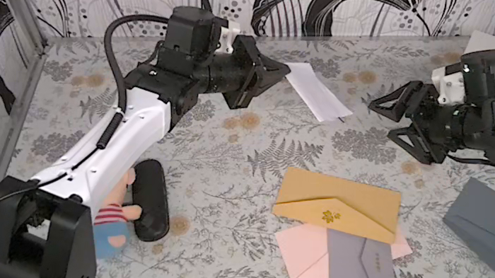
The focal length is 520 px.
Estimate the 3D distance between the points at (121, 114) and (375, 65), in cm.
74.7
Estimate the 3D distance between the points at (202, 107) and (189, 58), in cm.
45.1
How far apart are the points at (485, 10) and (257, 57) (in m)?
0.737
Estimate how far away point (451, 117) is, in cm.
67.4
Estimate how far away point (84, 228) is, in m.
0.479
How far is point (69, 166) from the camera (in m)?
0.511
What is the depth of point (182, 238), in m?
0.926
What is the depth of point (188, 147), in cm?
105.0
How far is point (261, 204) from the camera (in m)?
0.964
